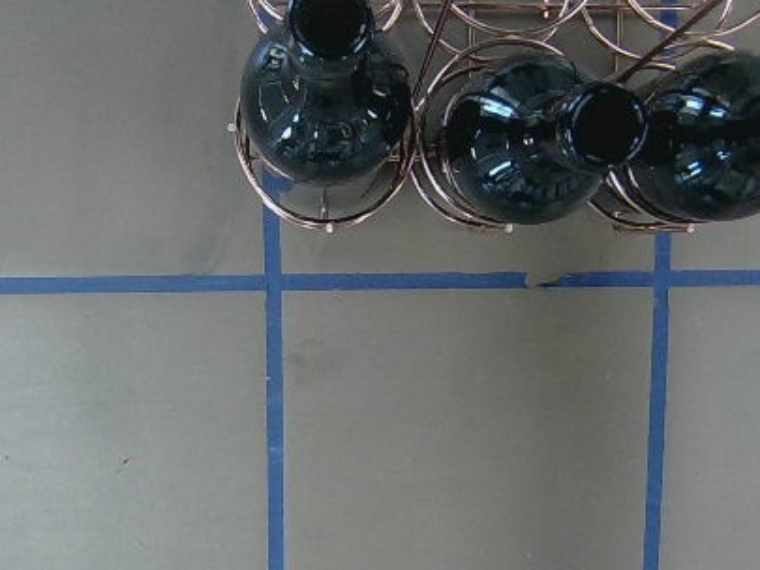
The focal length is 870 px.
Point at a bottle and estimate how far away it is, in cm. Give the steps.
Pixel: (327, 98)
Edges: (246, 127), (389, 48)
Size in the image = sqrt((389 - 246)^2 + (127 - 48)^2) = 163 px
Actual size ≈ 6.6 cm
Distance = focal length * actual size / size in the image = 870 * 6.6 / 163 = 35.2 cm
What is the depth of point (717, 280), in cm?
53.1
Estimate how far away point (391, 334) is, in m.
0.530
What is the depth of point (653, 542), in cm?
55.0
